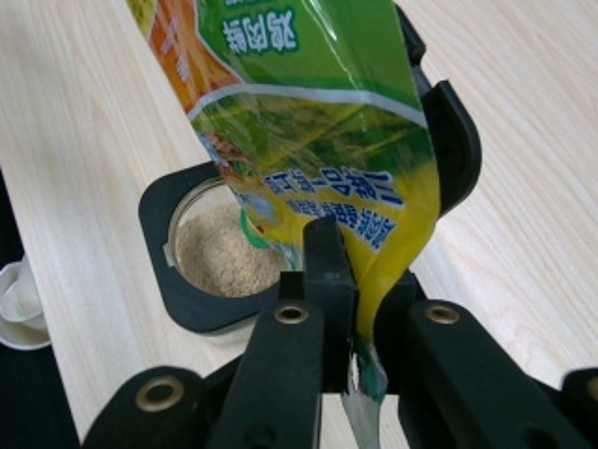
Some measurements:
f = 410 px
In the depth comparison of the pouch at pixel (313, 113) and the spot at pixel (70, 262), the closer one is the pouch at pixel (313, 113).
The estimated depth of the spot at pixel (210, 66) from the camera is 0.090m.
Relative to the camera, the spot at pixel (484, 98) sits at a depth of 0.319m.
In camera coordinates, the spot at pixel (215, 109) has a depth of 0.108m.
